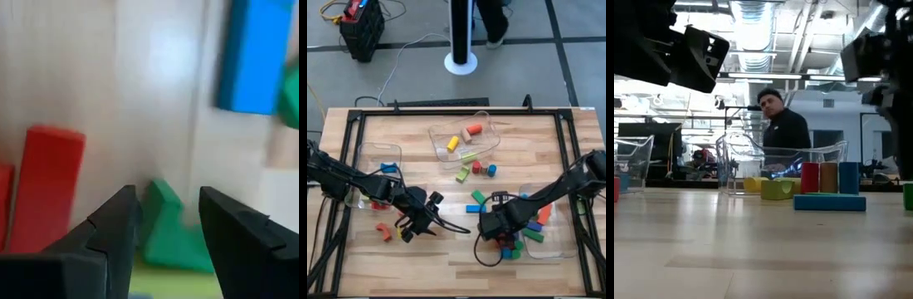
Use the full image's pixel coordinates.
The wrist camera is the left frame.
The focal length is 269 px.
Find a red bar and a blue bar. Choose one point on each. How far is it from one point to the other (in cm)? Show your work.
Red bar: pixel (45, 199), depth: about 11.7 cm
Blue bar: pixel (252, 54), depth: about 11.9 cm
Difference across the image: about 11.2 cm
Depth difference = 11.9 - 11.7 = 0.2 cm
Total distance = sqrt(difference across the image^2 + depth difference^2) = sqrt(11.2^2 + 0.2^2) = 11.2 cm
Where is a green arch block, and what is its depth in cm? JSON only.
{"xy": [167, 231], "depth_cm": 12.1}
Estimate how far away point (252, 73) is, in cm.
12.1
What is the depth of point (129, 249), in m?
0.08
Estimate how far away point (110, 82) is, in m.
0.12
